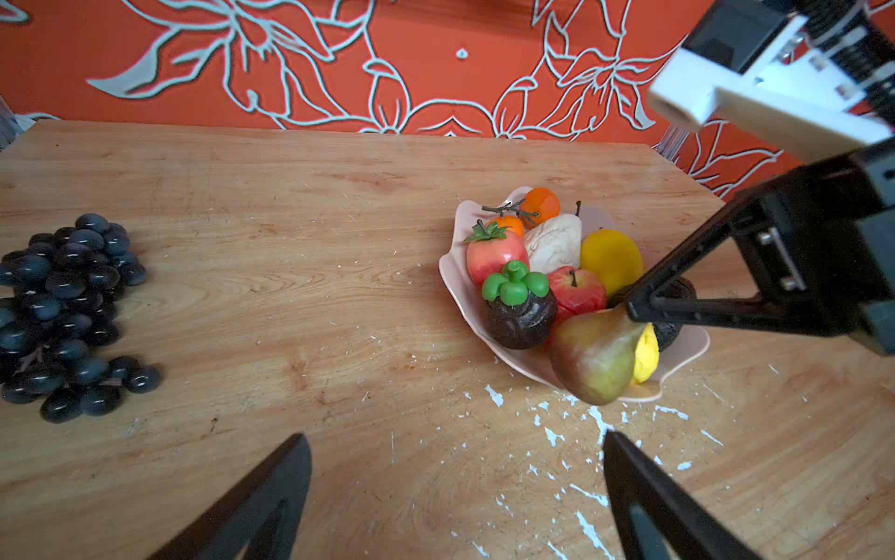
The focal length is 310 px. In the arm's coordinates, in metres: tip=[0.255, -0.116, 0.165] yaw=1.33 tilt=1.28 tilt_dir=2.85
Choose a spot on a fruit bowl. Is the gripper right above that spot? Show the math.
Fruit bowl: pixel (672, 358)
Where the gripper would land: (410, 542)
Error right in the image ≈ 0.207 m
Error up in the image ≈ 0.109 m
Image right, in the arm's axes = (cos(yaw), sin(yaw)) = (cos(1.33), sin(1.33)) = (0.238, 0.971)
Image up, in the arm's axes = (-sin(yaw), cos(yaw)) = (-0.971, 0.238)
Move = error right × image right + error up × image up = 0.207 × (0.238, 0.971) + 0.109 × (-0.971, 0.238) = (-0.057, 0.227) m
Target = tip + move = (0.255, -0.116) + (-0.057, 0.227) = (0.198, 0.111) m
Length of the move = √((-0.057)² + 0.227²) = 0.234 m
Lined up (within 0.02 m)? 0.234 ≥ 0.02, so no
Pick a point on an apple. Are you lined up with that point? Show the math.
Apple: pixel (579, 290)
Where the gripper would land: (410, 542)
Error right in the image ≈ 0.130 m
Error up in the image ≈ 0.155 m
Image right, in the arm's axes = (cos(yaw), sin(yaw)) = (cos(1.33), sin(1.33)) = (0.238, 0.971)
Image up, in the arm's axes = (-sin(yaw), cos(yaw)) = (-0.971, 0.238)
Move = error right × image right + error up × image up = 0.130 × (0.238, 0.971) + 0.155 × (-0.971, 0.238) = (-0.120, 0.163) m
Target = tip + move = (0.255, -0.116) + (-0.120, 0.163) = (0.135, 0.047) m
Length of the move = √((-0.120)² + 0.163²) = 0.202 m
Lined up (within 0.02 m)? 0.202 ≥ 0.02, so no
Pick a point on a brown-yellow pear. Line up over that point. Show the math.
Brown-yellow pear: pixel (592, 346)
Where the gripper would land: (410, 542)
Error right in the image ≈ 0.093 m
Error up in the image ≈ 0.072 m
Image right, in the arm's axes = (cos(yaw), sin(yaw)) = (cos(1.33), sin(1.33)) = (0.238, 0.971)
Image up, in the arm's axes = (-sin(yaw), cos(yaw)) = (-0.971, 0.238)
Move = error right × image right + error up × image up = 0.093 × (0.238, 0.971) + 0.072 × (-0.971, 0.238) = (-0.048, 0.107) m
Target = tip + move = (0.255, -0.116) + (-0.048, 0.107) = (0.207, -0.009) m
Length of the move = √((-0.048)² + 0.107²) = 0.117 m
Lined up already (within 0.02 m)? 0.117 ≥ 0.02, so no
